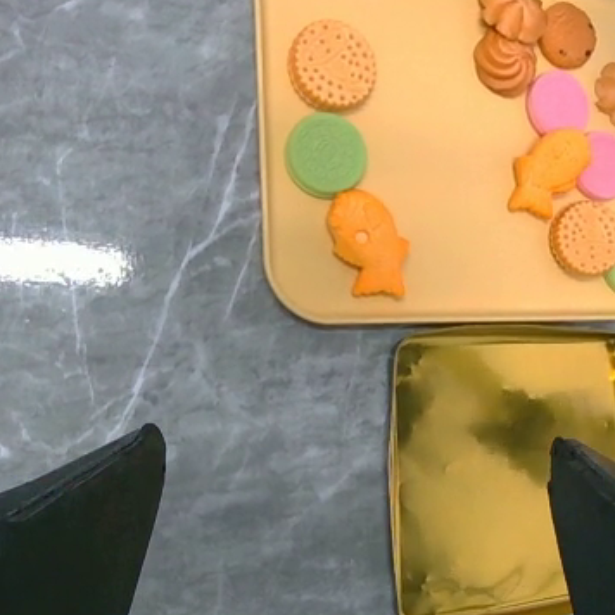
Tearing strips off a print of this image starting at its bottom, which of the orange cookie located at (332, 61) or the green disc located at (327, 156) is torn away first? the green disc
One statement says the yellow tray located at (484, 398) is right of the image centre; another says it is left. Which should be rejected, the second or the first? the second
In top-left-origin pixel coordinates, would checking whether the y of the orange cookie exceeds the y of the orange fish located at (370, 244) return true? no
